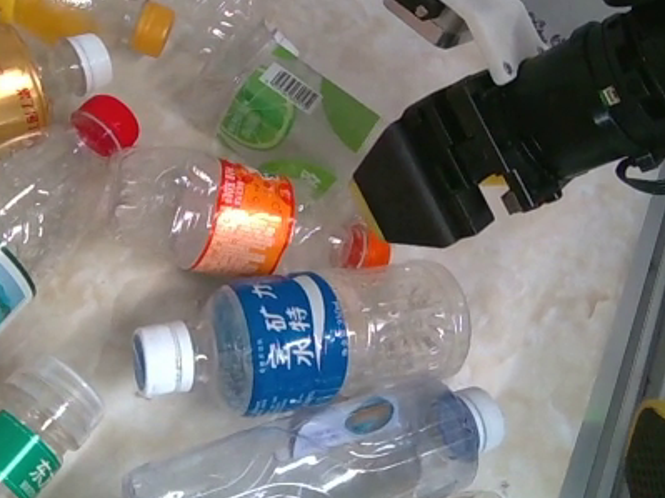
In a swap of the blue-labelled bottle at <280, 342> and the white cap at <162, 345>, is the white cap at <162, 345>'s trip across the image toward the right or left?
Right

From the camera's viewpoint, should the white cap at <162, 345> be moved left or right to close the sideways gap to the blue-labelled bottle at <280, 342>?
Right

